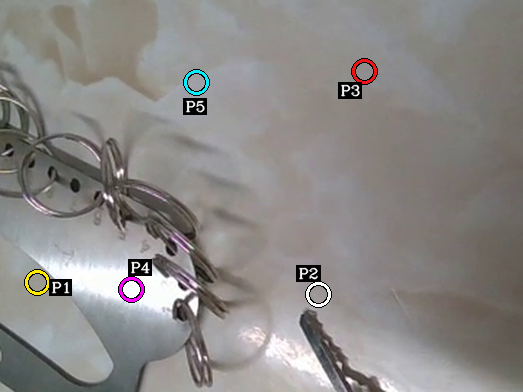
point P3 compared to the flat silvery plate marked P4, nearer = Point P3
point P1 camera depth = 187 mm
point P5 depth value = 148 mm
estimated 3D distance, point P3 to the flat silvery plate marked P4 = 89 mm
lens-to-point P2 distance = 132 mm
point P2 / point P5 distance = 61 mm
